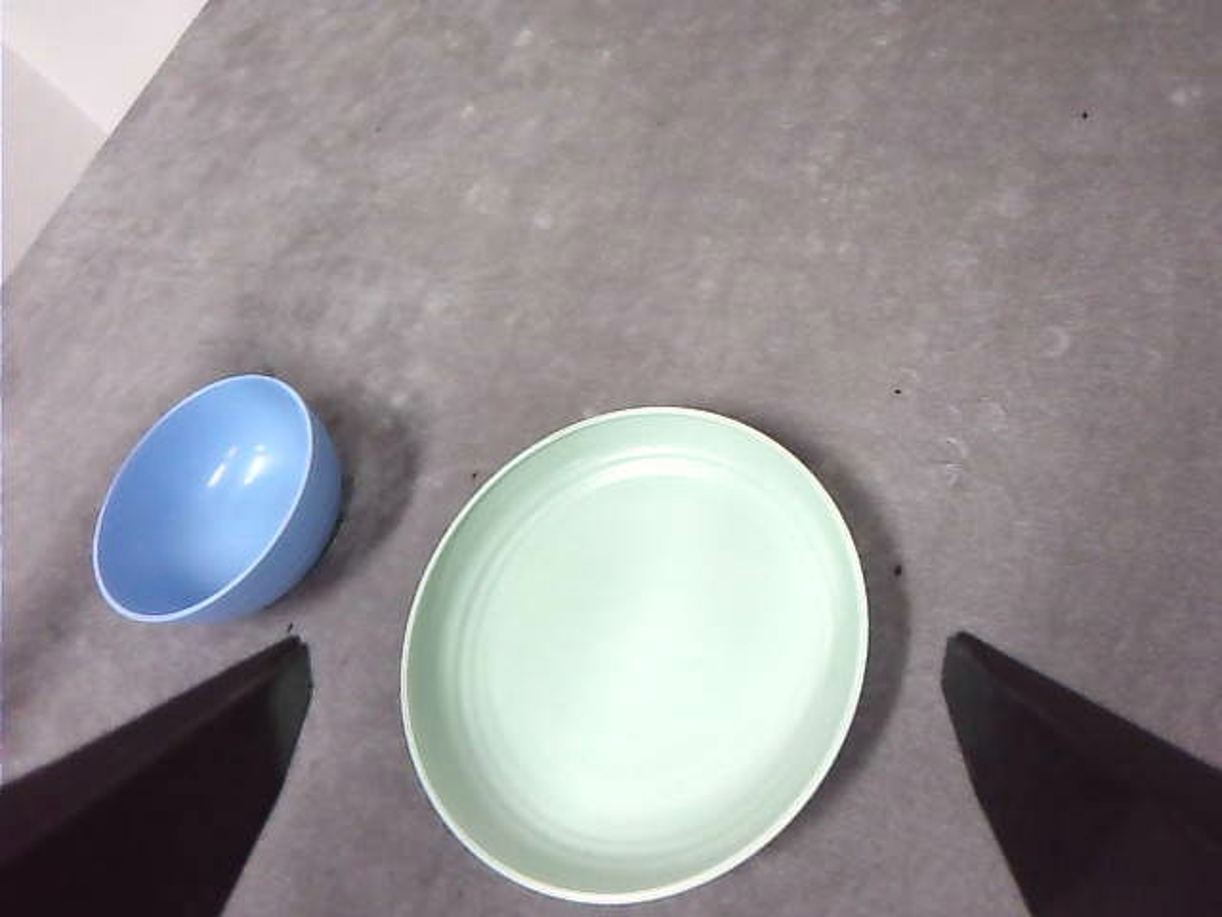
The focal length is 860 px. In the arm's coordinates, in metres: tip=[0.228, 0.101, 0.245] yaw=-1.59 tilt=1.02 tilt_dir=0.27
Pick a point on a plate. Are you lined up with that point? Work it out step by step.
Plate: at (634, 652)
Where the gripper would land if lowered vertically: (899, 878)
Error right in the image ≈ -0.091 m
Error up in the image ≈ 0.087 m
Image right, in the arm's axes = (cos(yaw), sin(yaw)) = (cos(-1.59), sin(-1.59)) = (-0.019, -1.000)
Image up, in the arm's axes = (-sin(yaw), cos(yaw)) = (1.000, -0.019)
Move = error right × image right + error up × image up = -0.091 × (-0.019, -1.000) + 0.087 × (1.000, -0.019) = (0.089, 0.089) m
New position = tip + move = (0.228, 0.101) + (0.089, 0.089) = (0.317, 0.190) m
Length of the move = √(0.089² + 0.089²) = 0.126 m
Lined up (within 0.02 m)? 0.126 ≥ 0.02, so no
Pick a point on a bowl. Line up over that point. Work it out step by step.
Bowl: at (216, 497)
Where the gripper would land if lowered vertically: (899, 878)
Error right in the image ≈ -0.335 m
Error up in the image ≈ 0.205 m
Image right, in the arm's axes = (cos(yaw), sin(yaw)) = (cos(-1.59), sin(-1.59)) = (-0.019, -1.000)
Image up, in the arm's axes = (-sin(yaw), cos(yaw)) = (1.000, -0.019)
Move = error right × image right + error up × image up = -0.335 × (-0.019, -1.000) + 0.205 × (1.000, -0.019) = (0.211, 0.331) m
New position = tip + move = (0.228, 0.101) + (0.211, 0.331) = (0.439, 0.432) m
Length of the move = √(0.211² + 0.331²) = 0.393 m
Lined up before moving (within 0.02 m)? 0.393 ≥ 0.02, so no
